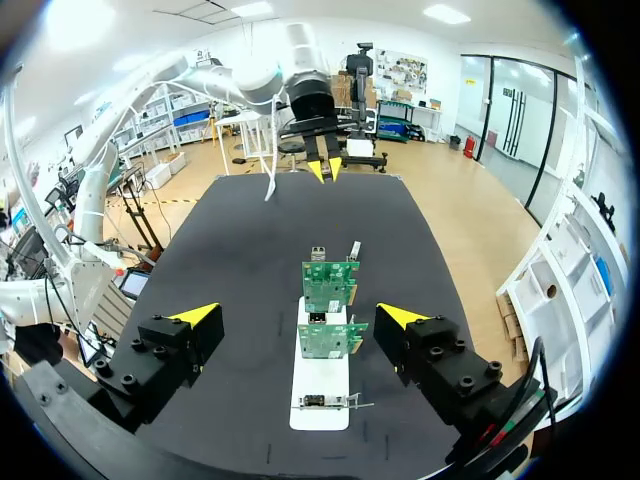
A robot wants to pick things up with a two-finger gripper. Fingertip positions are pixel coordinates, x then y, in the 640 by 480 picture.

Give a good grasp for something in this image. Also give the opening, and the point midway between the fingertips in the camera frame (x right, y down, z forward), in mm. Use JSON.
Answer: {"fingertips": [[318, 360], [338, 311]], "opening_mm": 59, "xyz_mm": [24, 103, 195]}

